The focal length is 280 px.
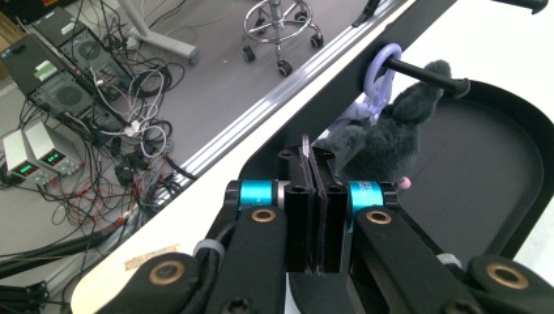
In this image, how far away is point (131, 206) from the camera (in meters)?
1.093

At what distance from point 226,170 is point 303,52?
1094mm

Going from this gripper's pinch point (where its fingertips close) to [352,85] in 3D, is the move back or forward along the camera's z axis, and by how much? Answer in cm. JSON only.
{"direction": "forward", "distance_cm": 2.2}

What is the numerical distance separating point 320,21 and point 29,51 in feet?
4.071

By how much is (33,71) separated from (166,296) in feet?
4.413

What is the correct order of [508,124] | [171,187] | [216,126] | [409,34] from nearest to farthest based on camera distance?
[409,34] → [508,124] → [171,187] → [216,126]

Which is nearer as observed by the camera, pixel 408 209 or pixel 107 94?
pixel 408 209

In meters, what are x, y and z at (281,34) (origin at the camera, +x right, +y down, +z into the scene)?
(0.026, -0.581, 1.360)

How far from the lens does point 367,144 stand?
17.6cm

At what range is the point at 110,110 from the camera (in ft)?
3.993

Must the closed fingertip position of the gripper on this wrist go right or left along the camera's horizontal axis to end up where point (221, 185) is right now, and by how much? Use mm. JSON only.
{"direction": "left", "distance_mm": 77}

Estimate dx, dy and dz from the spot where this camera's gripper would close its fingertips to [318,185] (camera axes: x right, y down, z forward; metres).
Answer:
(0.002, 0.002, -0.029)

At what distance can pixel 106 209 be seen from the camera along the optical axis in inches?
43.73

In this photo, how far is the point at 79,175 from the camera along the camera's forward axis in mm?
1218

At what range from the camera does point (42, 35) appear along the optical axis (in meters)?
1.171

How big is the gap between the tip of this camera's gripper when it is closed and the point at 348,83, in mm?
50

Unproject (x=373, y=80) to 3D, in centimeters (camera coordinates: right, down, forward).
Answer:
(4.7, -3.6, 13.7)

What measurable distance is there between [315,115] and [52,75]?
1.219 meters

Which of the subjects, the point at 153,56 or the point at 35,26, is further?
the point at 153,56

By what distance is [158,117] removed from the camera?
4.207ft

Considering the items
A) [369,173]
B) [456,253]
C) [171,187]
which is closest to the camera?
[369,173]

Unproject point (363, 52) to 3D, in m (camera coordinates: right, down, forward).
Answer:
(0.040, -0.046, 0.128)

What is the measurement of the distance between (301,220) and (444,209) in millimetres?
247

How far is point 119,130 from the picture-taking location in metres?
1.265

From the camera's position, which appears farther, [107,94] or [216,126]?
[107,94]

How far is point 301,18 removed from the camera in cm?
135.7

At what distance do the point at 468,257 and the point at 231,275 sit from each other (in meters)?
0.271
